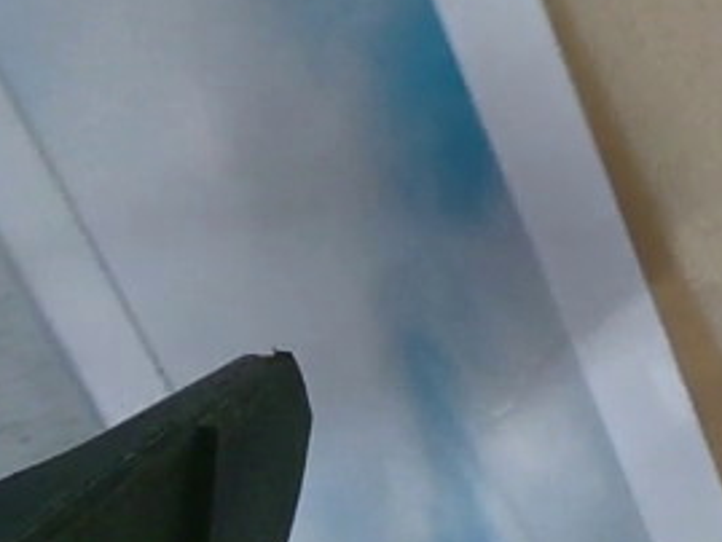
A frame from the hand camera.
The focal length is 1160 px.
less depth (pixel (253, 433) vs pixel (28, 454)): pixel (253, 433)
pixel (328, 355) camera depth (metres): 0.190
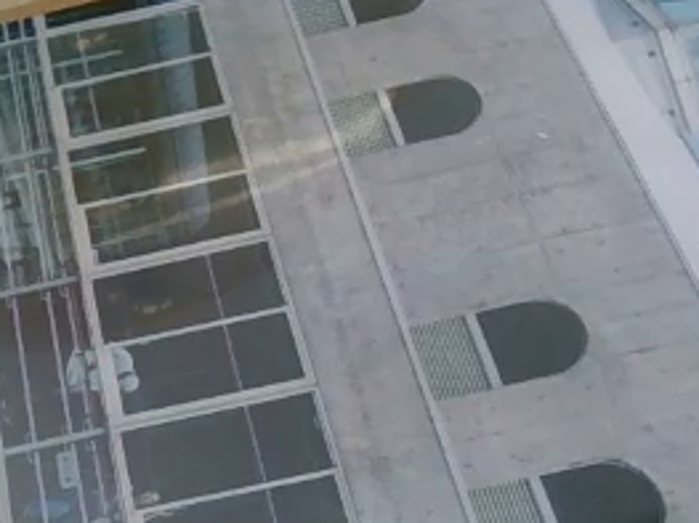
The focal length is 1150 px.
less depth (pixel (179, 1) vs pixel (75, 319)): pixel (75, 319)
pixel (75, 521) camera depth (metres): 0.195
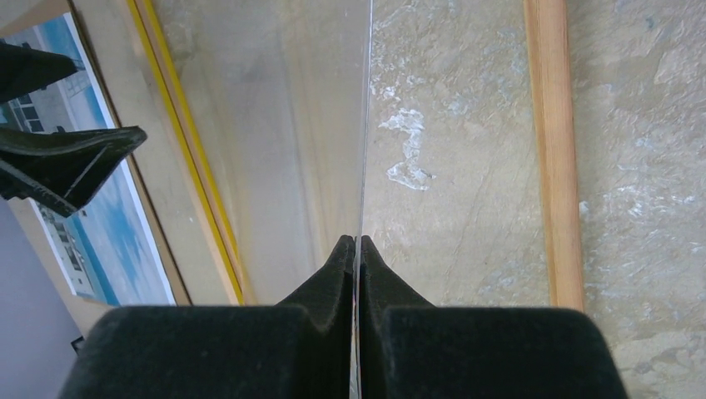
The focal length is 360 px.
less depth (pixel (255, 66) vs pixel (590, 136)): pixel (590, 136)
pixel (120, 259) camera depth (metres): 0.508
